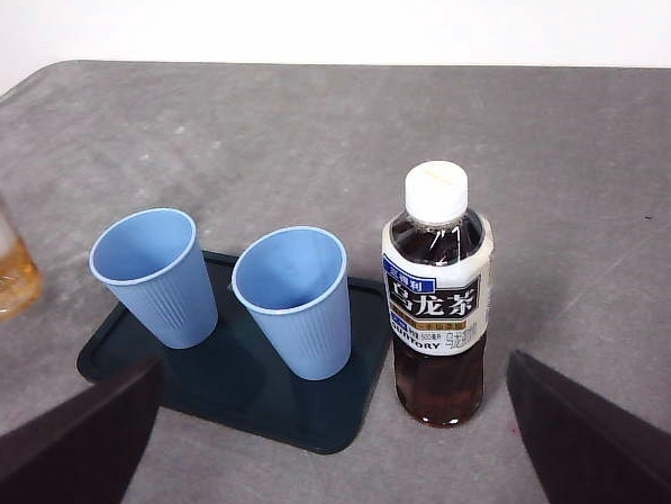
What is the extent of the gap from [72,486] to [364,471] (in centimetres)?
30.5

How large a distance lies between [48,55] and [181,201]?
0.573 metres

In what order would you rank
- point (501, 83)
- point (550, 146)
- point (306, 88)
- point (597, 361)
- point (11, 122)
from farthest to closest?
1. point (11, 122)
2. point (306, 88)
3. point (501, 83)
4. point (550, 146)
5. point (597, 361)

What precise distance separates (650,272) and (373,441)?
0.922ft

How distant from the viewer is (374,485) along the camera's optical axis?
1.167 ft

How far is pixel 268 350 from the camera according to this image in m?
0.440

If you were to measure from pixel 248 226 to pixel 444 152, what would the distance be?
24.8 centimetres

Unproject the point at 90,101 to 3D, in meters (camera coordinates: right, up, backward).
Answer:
(-0.397, 0.244, -0.823)

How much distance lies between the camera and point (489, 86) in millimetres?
689

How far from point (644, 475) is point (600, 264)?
16.81 inches

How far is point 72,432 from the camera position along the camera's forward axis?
8.7cm

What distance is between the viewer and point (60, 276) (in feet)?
1.791

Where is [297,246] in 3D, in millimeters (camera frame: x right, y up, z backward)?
(-30, 4, -392)

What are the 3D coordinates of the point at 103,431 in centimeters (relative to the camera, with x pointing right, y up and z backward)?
(-4.4, -3.4, -9.6)

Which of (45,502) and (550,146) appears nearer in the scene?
(45,502)

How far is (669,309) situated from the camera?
0.415 meters

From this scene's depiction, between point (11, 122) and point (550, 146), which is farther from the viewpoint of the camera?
point (11, 122)

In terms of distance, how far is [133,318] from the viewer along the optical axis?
0.488 metres

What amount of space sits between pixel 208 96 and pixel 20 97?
0.361m

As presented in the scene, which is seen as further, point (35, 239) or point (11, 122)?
point (11, 122)

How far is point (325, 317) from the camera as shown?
349 millimetres

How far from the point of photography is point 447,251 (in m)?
0.258

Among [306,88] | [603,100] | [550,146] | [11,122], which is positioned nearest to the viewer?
[550,146]
